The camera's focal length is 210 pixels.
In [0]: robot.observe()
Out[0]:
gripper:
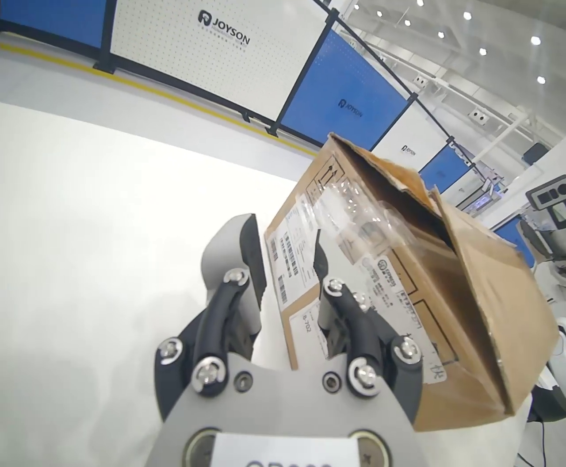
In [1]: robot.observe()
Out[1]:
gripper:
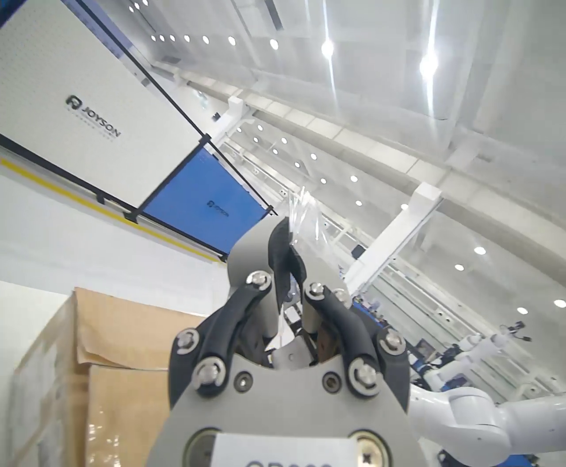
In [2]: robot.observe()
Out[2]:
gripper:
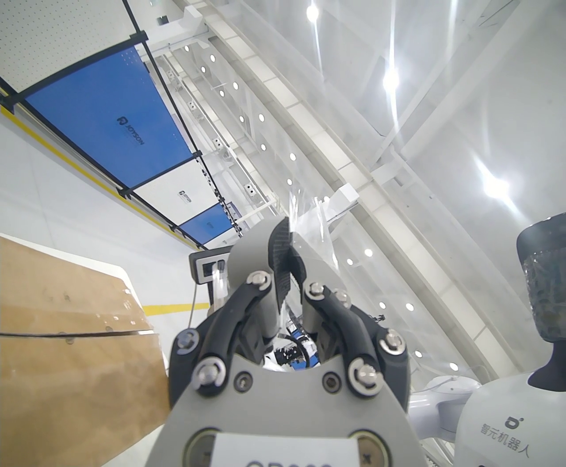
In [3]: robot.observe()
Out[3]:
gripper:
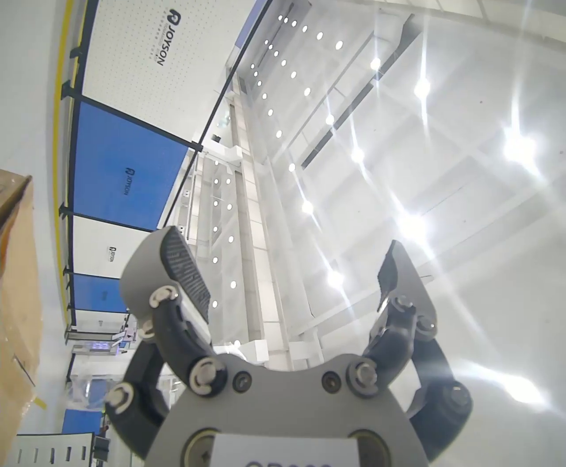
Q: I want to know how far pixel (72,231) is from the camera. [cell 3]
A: 2.51 m
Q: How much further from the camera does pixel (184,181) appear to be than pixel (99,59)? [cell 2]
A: 1.60 m
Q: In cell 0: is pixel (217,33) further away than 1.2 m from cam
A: yes
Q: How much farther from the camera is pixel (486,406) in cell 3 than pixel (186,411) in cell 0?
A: 3.89 m
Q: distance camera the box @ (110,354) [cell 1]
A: 0.20 m
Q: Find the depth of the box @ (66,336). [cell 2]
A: 0.19 m
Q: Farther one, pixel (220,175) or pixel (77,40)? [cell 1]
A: pixel (220,175)
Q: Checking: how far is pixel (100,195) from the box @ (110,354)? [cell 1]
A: 2.33 m
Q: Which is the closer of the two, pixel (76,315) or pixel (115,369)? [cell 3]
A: pixel (76,315)
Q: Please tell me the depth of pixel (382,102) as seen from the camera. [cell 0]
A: 2.40 m
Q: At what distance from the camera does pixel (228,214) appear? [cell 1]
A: 2.88 m
